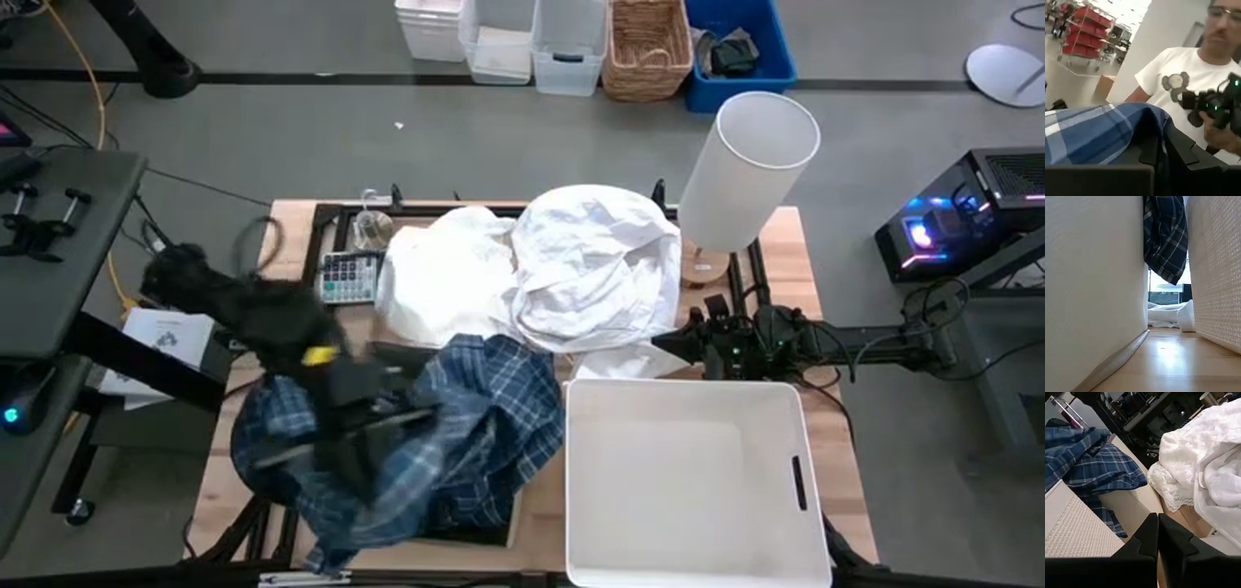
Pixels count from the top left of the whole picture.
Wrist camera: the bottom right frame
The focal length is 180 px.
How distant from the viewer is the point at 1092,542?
17.9 centimetres

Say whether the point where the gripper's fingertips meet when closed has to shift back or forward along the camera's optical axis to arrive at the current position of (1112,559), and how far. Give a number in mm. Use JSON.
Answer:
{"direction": "back", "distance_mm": 75}

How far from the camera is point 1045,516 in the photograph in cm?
14.9

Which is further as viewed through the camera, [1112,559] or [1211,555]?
[1211,555]

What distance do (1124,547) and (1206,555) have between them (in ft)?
0.092

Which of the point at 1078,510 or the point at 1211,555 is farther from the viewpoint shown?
the point at 1078,510

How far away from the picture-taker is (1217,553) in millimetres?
61

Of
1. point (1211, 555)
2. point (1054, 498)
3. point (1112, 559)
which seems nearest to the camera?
point (1112, 559)

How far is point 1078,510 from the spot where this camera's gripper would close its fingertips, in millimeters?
112

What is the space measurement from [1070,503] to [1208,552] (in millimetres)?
160

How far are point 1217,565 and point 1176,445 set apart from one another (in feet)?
1.583

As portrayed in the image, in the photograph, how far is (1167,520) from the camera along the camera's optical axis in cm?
9.2

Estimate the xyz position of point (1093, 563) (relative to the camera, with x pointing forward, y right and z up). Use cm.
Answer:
(3.3, -0.9, -1.4)

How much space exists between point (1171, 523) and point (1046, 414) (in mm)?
2816

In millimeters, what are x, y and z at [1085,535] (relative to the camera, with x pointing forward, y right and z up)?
(177, -58, -46)

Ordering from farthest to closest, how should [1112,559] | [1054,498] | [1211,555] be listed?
1. [1054,498]
2. [1211,555]
3. [1112,559]

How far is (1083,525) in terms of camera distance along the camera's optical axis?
183 millimetres

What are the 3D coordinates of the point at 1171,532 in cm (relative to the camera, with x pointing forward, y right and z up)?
(7.7, 1.2, -1.9)

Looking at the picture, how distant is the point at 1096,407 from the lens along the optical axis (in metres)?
0.738

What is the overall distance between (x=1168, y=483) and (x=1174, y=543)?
14.88 inches

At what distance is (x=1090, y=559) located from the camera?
1.34 inches

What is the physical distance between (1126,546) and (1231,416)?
1.603 ft

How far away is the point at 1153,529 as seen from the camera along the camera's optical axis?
79 millimetres

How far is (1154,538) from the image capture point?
7.1 centimetres

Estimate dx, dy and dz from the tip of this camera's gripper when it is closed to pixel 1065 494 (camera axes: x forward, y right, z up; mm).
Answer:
(76, -91, 14)
